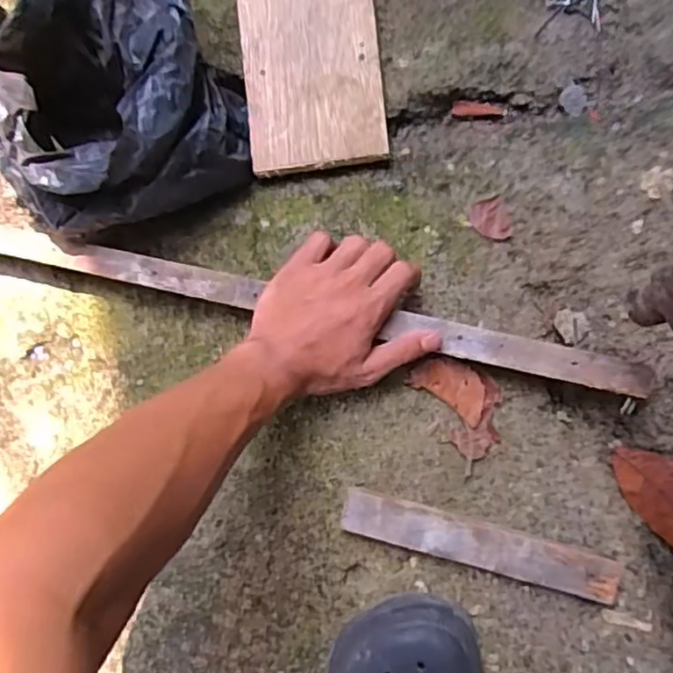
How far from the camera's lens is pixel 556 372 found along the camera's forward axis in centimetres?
47.3

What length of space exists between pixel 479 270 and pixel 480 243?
0.022 meters

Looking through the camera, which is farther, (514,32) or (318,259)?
(514,32)

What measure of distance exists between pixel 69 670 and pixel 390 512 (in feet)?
0.998

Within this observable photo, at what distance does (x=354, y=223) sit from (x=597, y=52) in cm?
23.9

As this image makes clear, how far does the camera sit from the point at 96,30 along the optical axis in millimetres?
507

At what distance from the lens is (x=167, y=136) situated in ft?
1.538

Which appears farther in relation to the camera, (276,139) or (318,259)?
(276,139)

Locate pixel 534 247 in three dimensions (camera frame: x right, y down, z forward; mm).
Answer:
(158, -71, 517)

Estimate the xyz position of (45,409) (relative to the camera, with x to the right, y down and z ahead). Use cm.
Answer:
(-24.3, 6.1, 55.9)

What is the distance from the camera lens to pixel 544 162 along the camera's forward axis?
1.706 ft

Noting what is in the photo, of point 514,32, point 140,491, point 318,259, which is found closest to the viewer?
point 140,491

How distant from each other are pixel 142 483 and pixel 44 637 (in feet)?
0.270

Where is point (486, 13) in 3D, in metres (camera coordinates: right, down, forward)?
(0.124, -0.265, 0.540)

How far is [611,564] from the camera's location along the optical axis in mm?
474

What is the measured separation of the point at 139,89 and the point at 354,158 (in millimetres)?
167

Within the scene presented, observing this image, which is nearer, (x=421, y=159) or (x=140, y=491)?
(x=140, y=491)

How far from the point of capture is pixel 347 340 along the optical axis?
46.6 cm

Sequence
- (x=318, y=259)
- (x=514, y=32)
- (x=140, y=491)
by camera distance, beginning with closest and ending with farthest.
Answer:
(x=140, y=491) → (x=318, y=259) → (x=514, y=32)

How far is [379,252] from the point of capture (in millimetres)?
480

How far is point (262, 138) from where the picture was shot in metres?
0.540

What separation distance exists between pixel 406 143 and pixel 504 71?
9.6 centimetres

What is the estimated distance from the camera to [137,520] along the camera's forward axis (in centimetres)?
27.8
